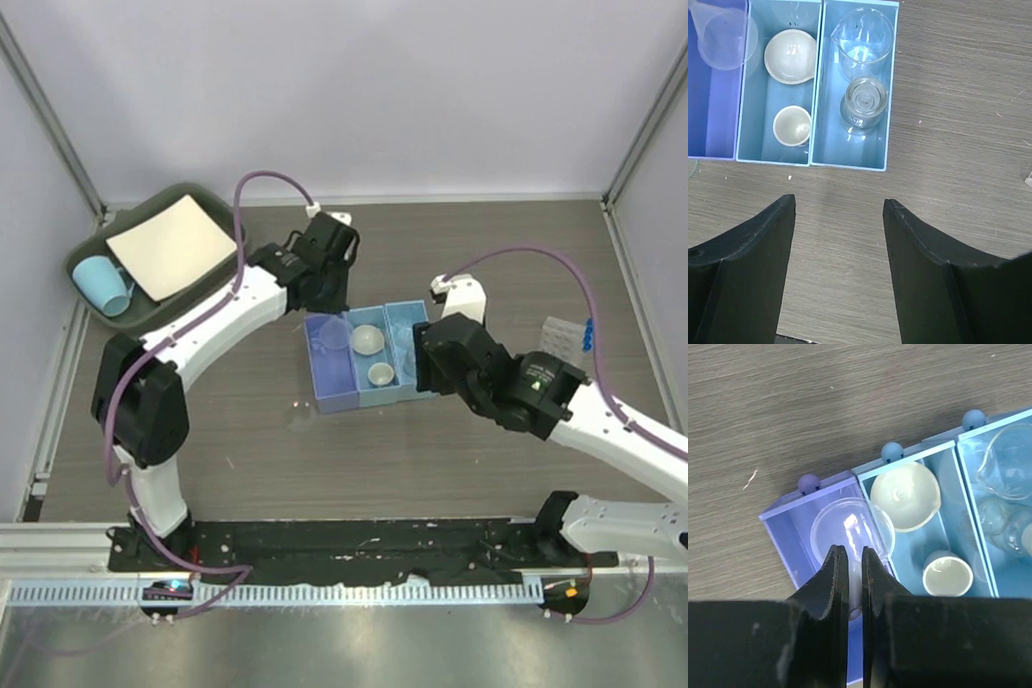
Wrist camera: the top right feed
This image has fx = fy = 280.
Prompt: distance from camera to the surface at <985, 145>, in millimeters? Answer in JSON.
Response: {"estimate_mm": 348}

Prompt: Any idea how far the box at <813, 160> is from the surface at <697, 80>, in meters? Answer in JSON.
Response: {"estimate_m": 0.174}

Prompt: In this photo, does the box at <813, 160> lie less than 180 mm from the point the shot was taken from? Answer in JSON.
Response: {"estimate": false}

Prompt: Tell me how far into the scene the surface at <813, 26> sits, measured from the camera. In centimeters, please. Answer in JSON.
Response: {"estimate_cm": 31.4}

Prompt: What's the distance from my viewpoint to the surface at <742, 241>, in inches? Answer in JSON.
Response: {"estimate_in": 3.3}

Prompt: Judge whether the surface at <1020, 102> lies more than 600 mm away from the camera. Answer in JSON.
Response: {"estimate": false}

